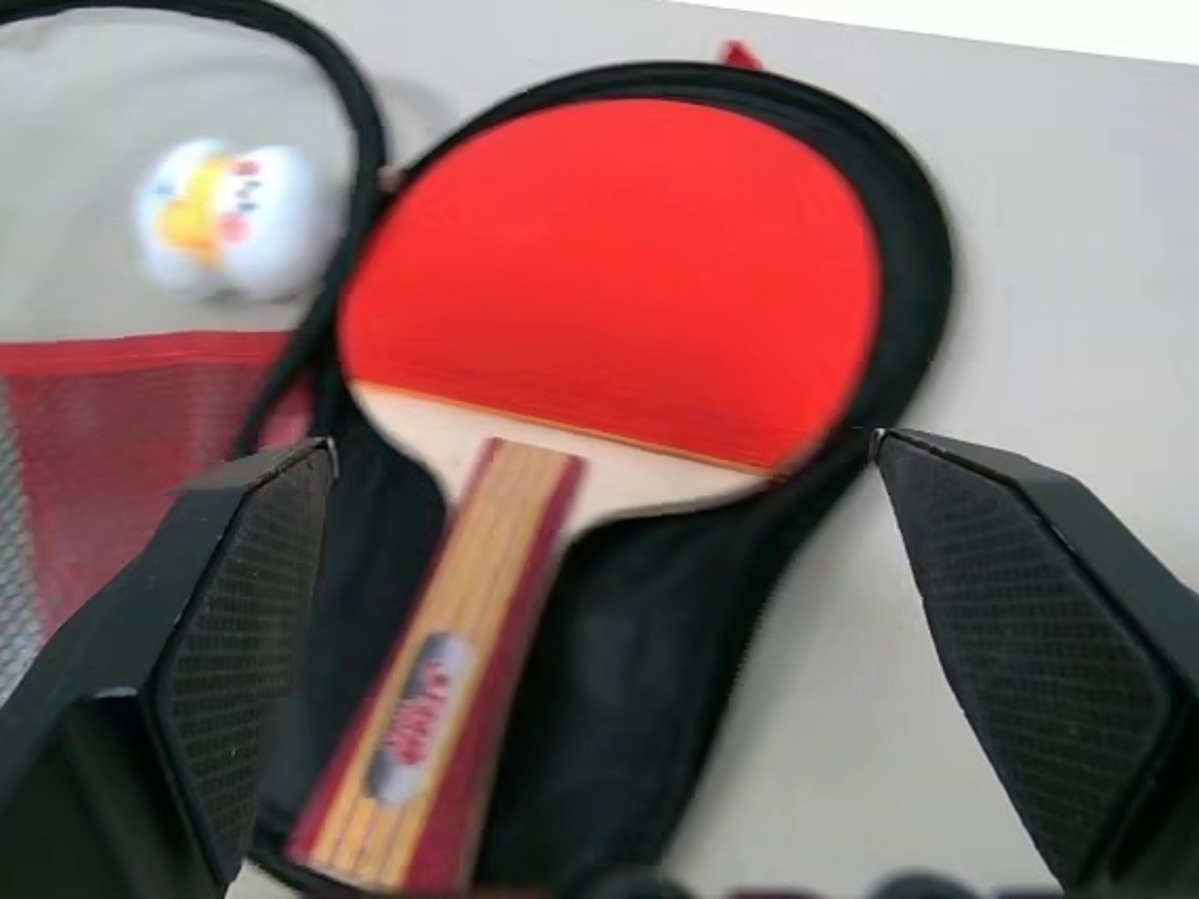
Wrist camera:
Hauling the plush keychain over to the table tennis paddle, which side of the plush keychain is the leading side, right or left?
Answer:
right
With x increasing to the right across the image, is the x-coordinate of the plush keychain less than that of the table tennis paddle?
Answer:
yes
